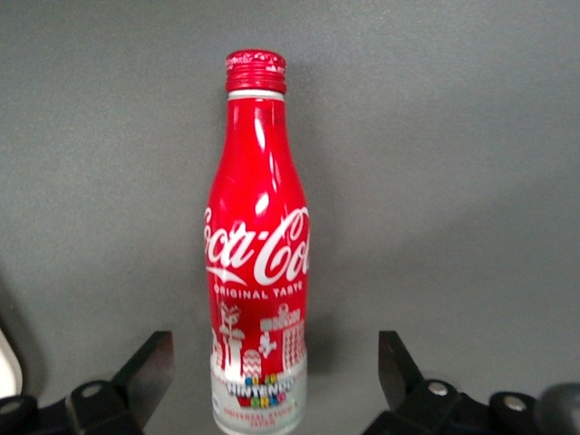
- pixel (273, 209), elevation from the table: 0.050 m
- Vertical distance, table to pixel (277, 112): 0.035 m
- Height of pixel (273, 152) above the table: 0.042 m
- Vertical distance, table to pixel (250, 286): 0.053 m
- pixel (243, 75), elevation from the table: 0.038 m
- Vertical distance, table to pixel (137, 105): 0.000 m
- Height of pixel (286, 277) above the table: 0.049 m
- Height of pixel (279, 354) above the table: 0.047 m
